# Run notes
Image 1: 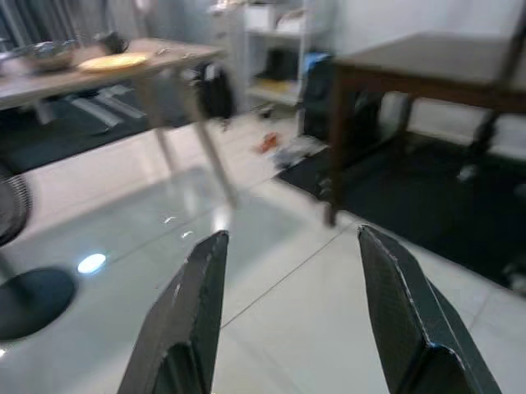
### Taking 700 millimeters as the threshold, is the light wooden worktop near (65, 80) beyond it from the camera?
Yep

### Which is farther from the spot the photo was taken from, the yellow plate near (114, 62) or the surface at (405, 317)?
The yellow plate near (114, 62)

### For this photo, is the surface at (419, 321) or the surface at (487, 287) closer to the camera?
The surface at (419, 321)

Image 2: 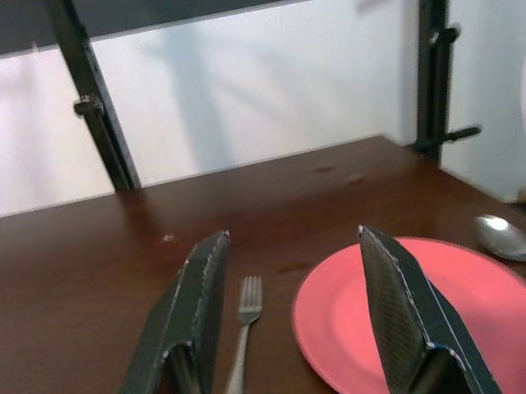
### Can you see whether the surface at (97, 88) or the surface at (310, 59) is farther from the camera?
The surface at (310, 59)

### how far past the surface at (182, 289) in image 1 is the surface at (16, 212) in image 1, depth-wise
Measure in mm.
~866 millimeters

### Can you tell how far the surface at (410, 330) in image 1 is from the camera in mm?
~71 millimeters

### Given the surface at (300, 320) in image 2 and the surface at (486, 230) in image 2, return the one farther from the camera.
The surface at (486, 230) in image 2

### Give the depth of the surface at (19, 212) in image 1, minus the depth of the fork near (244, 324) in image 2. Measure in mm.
647 millimeters

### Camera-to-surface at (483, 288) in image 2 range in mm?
~284 millimeters

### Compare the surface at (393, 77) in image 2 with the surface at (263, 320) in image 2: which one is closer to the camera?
The surface at (263, 320) in image 2

